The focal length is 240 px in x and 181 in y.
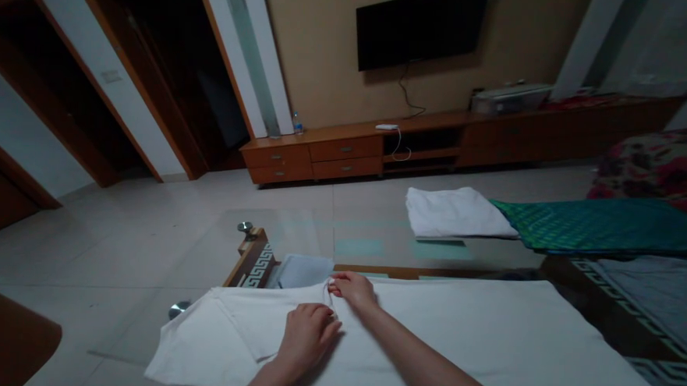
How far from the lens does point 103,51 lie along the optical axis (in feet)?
5.208

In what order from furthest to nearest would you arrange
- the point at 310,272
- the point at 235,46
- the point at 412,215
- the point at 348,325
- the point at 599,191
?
the point at 235,46, the point at 599,191, the point at 310,272, the point at 412,215, the point at 348,325

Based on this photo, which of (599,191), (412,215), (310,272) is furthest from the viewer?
(599,191)

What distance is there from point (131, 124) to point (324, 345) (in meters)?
2.964

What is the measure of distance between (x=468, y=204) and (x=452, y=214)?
0.066 meters

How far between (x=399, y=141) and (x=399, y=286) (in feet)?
4.827

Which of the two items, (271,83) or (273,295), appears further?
(271,83)

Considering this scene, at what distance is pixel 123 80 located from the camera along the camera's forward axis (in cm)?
176.8

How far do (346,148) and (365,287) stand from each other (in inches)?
56.90

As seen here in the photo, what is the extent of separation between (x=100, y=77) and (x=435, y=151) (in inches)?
110.91

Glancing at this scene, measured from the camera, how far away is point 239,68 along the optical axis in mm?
1745

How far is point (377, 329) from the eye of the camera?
356 millimetres

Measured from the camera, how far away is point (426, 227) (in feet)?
2.170

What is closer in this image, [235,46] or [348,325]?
[348,325]

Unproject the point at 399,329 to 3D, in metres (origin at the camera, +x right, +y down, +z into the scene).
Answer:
(0.074, 0.249, 0.344)

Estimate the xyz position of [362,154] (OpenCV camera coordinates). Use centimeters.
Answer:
(11.1, -35.2, 178.2)

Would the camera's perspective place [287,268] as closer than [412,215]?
No

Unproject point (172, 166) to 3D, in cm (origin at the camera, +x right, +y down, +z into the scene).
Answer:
(-185.3, -40.2, 234.8)

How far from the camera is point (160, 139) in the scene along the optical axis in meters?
2.186

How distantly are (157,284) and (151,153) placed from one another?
204.7 centimetres

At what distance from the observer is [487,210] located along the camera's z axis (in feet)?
2.208

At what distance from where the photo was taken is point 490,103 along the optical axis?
1.847 metres

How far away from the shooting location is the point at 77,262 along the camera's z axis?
1.275 meters
